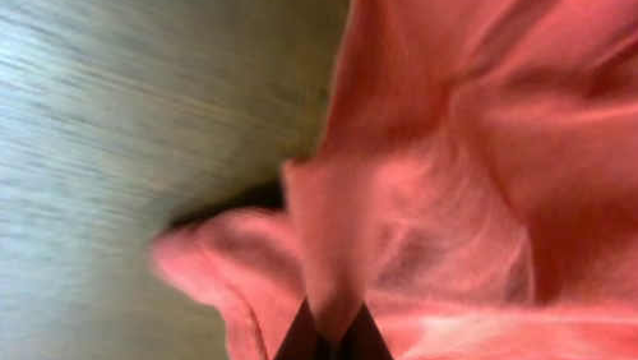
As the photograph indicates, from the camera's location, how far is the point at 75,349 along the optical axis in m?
0.189

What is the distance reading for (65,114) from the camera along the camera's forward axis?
98 millimetres

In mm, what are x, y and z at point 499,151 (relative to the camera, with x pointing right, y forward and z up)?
(44, 100, 7)

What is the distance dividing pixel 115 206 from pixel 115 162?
0.70 inches

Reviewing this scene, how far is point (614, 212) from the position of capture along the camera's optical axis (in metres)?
0.113

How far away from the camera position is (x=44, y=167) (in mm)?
111

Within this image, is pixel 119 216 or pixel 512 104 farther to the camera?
pixel 119 216

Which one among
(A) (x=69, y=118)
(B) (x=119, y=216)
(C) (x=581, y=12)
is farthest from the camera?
(B) (x=119, y=216)

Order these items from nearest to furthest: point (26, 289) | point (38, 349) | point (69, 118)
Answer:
point (69, 118)
point (26, 289)
point (38, 349)

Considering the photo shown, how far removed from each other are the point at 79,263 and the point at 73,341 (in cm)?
6.4

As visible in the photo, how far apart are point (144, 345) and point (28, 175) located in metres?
0.101

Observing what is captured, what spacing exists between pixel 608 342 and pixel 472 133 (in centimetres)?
12.4

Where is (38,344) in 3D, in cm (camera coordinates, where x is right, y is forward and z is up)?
(-12.1, 18.6, -7.1)

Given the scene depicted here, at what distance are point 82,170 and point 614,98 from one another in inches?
5.13

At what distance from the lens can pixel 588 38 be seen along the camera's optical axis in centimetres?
8.1

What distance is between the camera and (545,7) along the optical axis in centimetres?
7.7

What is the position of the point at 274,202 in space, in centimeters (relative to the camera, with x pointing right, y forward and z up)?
(-1.2, 11.5, -0.6)

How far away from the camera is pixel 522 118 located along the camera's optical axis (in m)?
0.093

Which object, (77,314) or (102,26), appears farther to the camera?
(77,314)

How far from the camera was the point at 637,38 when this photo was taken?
0.080 metres

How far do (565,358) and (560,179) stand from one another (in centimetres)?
10.3

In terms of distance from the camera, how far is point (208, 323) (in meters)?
0.166

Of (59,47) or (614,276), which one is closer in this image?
(59,47)
